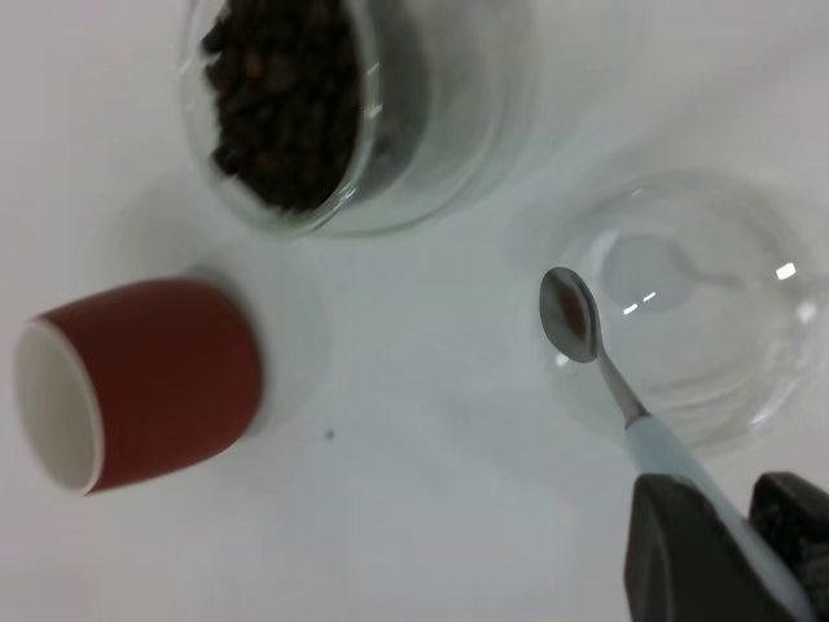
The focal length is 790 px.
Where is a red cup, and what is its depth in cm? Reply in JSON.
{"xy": [139, 376], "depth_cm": 33.8}
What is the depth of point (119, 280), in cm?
46.3
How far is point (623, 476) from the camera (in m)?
0.279
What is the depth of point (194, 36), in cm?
25.9
